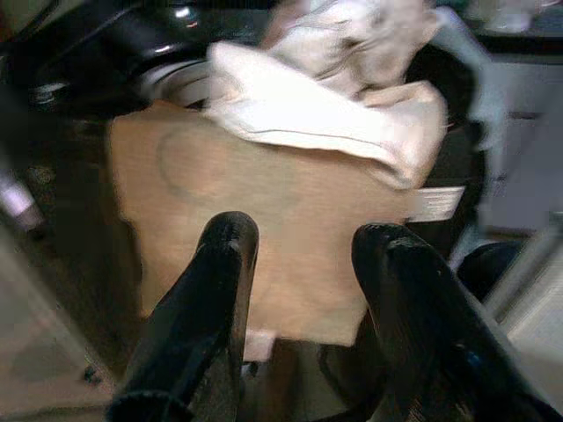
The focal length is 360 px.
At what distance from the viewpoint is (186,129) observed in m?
0.294

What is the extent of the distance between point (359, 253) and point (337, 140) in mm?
176

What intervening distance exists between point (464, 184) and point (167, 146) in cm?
30.1

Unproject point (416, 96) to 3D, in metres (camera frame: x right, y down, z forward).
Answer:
(0.108, -0.089, 0.285)

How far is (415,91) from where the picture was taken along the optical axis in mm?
286

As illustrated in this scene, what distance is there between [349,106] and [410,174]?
7.4 cm

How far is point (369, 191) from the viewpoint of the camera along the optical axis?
304 mm

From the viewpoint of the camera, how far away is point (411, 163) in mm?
275

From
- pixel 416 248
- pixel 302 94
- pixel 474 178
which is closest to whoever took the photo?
pixel 416 248

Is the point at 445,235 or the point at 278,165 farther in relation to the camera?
the point at 445,235

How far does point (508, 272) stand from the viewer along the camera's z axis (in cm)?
42.5

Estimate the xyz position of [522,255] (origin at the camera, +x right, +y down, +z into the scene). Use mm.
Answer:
(274, 55, 404)

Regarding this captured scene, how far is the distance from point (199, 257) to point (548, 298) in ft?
1.457

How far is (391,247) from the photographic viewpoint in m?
0.082

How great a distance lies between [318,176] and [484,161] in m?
0.183

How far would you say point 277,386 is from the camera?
905 millimetres

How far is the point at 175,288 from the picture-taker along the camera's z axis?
66mm

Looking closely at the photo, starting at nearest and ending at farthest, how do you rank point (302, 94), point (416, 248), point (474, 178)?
point (416, 248) → point (302, 94) → point (474, 178)

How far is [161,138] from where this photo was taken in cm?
30.1

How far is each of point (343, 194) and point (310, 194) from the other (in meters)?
0.029

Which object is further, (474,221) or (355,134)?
(474,221)

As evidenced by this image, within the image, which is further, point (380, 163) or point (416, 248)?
point (380, 163)

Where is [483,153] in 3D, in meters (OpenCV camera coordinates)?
(0.199, -0.053, 0.349)
